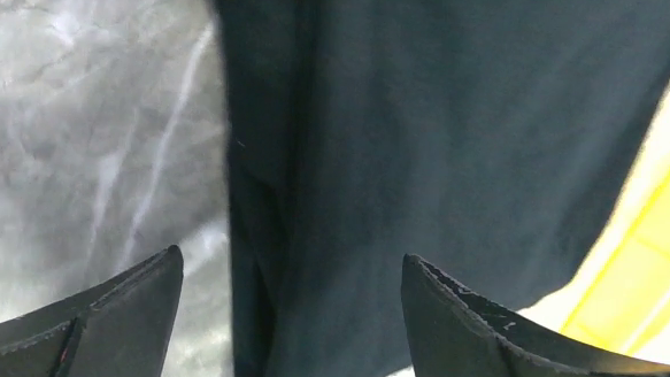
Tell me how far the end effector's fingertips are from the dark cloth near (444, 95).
8.4 centimetres
